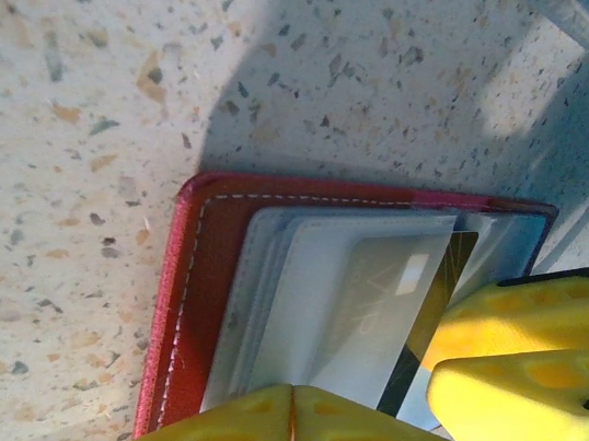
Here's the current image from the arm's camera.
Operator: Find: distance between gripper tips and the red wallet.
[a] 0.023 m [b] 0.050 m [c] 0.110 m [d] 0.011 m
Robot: [b]
